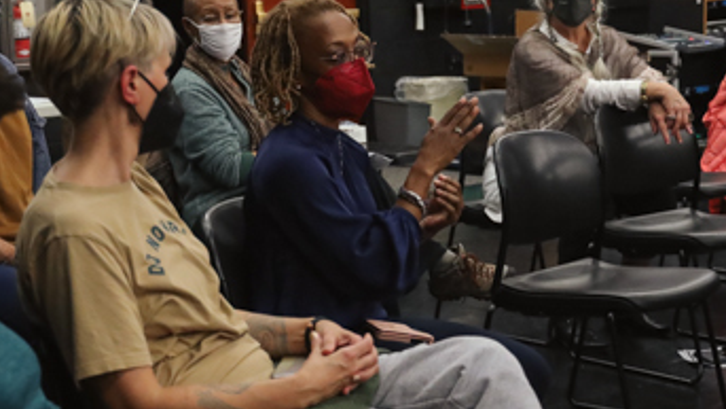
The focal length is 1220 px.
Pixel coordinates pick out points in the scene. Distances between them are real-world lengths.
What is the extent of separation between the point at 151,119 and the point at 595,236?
6.54 ft

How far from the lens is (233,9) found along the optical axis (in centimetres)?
388

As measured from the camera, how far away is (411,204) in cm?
238

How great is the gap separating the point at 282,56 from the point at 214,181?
126 centimetres

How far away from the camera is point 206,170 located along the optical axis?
358 cm

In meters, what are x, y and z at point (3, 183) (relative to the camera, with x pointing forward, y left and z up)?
(2.82, 0.82, 0.05)

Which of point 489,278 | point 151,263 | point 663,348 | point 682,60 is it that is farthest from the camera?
point 682,60

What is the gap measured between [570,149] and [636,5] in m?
5.95

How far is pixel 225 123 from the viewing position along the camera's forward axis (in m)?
3.64

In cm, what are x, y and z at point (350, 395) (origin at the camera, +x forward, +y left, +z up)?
(195, 2, -30)

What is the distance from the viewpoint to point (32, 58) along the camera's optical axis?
187 centimetres

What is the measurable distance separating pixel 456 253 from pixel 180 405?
179cm

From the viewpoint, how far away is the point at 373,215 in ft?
7.56

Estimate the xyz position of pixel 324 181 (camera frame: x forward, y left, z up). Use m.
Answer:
(2.25, 0.07, 0.04)

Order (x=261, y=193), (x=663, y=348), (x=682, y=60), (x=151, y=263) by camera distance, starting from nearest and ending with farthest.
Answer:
(x=151, y=263) < (x=261, y=193) < (x=663, y=348) < (x=682, y=60)

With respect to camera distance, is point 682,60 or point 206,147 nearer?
point 206,147

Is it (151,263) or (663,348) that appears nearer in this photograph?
(151,263)

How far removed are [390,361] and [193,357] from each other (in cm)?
36

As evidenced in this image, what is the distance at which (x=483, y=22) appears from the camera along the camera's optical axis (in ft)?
26.6

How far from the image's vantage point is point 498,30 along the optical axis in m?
8.30

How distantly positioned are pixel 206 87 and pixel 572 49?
4.45 ft

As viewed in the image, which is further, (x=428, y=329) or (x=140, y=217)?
(x=428, y=329)

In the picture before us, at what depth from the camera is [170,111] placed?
1994 mm
